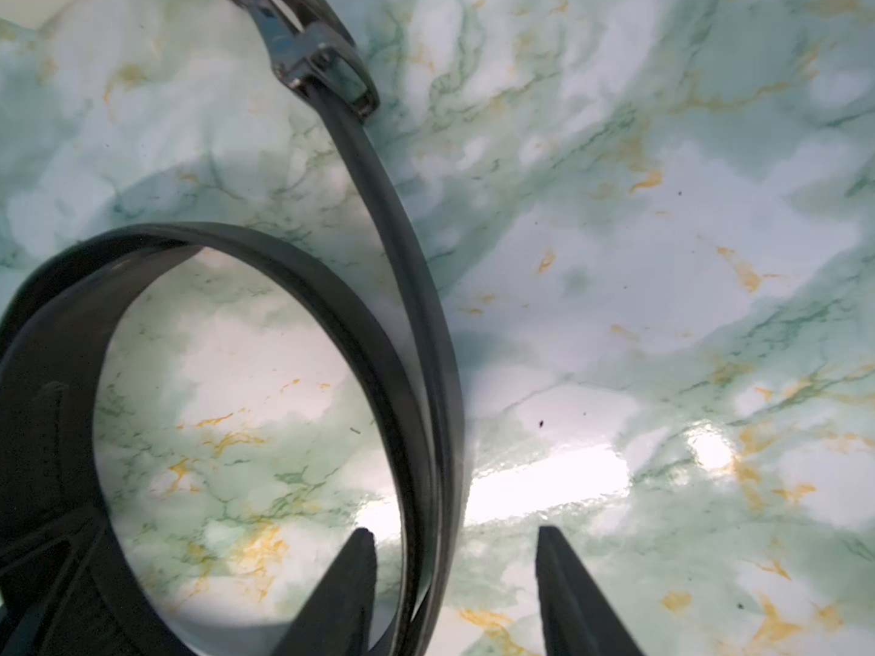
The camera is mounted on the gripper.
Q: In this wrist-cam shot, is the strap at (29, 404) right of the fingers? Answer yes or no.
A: No
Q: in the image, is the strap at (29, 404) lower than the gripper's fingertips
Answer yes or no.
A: No
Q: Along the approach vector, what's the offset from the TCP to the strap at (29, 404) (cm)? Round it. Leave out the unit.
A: 7
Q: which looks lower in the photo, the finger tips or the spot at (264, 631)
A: The spot at (264, 631)
